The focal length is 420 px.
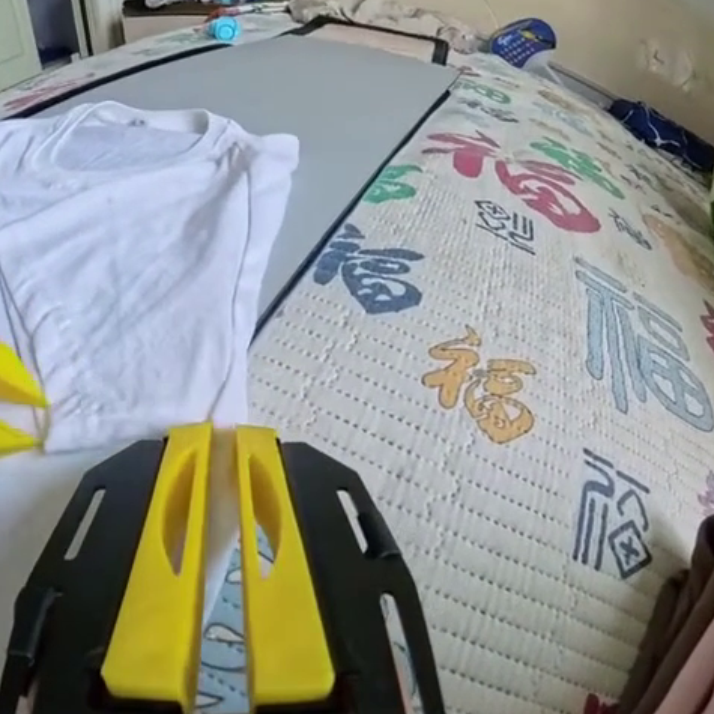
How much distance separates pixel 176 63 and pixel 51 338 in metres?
0.736

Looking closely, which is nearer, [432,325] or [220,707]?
[220,707]

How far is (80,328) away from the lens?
7.62 inches

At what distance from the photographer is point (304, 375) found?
228 millimetres

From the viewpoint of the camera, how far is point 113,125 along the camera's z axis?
0.383m

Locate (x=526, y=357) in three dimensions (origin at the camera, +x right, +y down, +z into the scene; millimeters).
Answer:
(113, -3, 280)

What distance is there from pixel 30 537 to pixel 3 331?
129 mm

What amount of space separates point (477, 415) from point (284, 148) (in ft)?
0.866

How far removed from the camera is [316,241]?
303 mm

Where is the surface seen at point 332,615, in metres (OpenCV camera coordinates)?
(-0.002, 0.044, 0.064)

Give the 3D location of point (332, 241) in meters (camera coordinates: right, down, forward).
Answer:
(-0.015, -0.085, 0.314)

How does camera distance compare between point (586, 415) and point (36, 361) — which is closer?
point (36, 361)

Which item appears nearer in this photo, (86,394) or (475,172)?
(86,394)

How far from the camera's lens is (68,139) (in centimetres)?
36.1

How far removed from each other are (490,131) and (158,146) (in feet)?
1.648

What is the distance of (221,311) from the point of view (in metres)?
0.211

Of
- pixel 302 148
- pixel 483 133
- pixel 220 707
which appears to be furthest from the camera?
pixel 483 133

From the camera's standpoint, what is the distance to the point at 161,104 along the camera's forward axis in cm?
46.8

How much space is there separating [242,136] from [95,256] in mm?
213

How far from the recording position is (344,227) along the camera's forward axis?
0.330 metres

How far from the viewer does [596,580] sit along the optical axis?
0.190m

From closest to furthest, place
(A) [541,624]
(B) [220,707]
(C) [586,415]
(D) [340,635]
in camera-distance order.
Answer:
(D) [340,635] < (B) [220,707] < (A) [541,624] < (C) [586,415]

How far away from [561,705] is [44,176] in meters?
0.524
